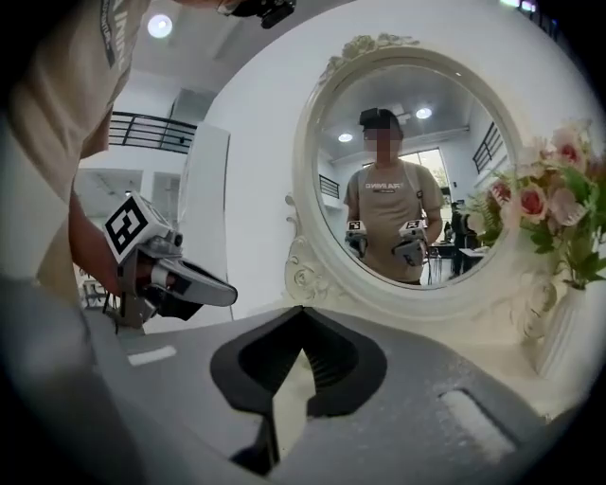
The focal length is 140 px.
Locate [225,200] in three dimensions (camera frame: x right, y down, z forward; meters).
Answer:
(-0.522, -0.273, 0.873)

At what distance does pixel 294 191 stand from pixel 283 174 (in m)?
0.151

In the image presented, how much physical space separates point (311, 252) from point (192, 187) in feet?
2.924

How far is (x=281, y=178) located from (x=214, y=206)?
2.054 ft

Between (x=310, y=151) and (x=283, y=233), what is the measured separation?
26.9 cm

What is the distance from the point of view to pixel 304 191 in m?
0.348

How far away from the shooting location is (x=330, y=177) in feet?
1.142

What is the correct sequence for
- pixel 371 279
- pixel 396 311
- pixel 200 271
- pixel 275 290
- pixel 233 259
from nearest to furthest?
pixel 200 271 → pixel 396 311 → pixel 371 279 → pixel 275 290 → pixel 233 259

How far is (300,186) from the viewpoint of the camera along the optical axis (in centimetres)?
35.4

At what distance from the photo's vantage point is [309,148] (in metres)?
0.346

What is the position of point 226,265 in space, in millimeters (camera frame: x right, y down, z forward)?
(-518, 166, 891)

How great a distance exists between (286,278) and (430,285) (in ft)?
1.151

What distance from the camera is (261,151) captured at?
569 mm

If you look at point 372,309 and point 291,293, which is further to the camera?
point 291,293

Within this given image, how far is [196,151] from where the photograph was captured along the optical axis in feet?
2.392

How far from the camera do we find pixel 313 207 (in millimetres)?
340

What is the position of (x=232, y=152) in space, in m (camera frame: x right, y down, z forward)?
(-0.483, -0.604, 0.824)

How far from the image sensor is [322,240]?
317 millimetres

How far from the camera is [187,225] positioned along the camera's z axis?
0.725 m

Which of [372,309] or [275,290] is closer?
[372,309]

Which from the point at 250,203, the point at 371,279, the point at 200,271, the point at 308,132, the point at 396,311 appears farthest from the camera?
the point at 250,203

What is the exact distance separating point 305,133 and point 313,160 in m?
0.082
